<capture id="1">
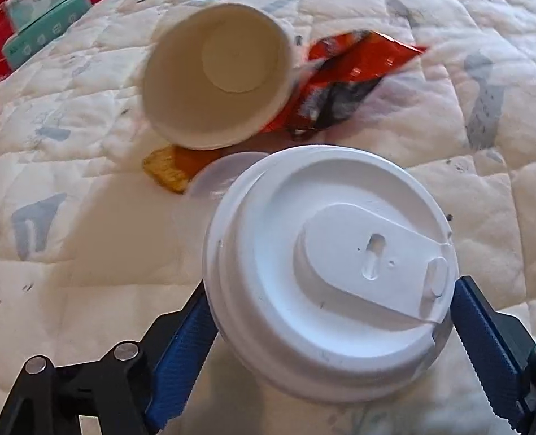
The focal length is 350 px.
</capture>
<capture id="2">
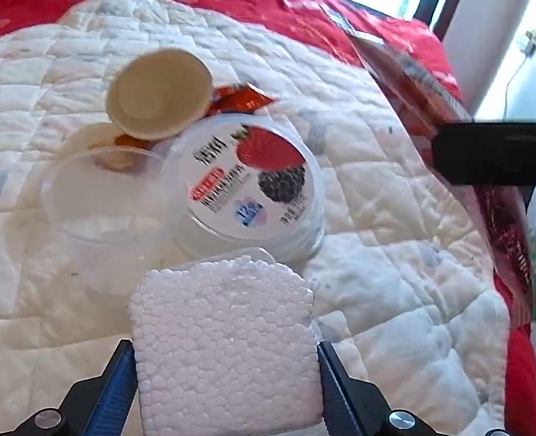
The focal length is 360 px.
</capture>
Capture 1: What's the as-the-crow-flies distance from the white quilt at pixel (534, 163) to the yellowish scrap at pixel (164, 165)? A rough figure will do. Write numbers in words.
eight inches

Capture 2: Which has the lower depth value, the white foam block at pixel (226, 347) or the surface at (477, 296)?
the white foam block at pixel (226, 347)

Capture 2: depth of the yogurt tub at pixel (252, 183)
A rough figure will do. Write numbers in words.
seven inches

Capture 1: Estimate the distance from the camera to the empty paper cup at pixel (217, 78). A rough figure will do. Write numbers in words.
six inches

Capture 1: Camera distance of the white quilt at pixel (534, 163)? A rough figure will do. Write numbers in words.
five inches

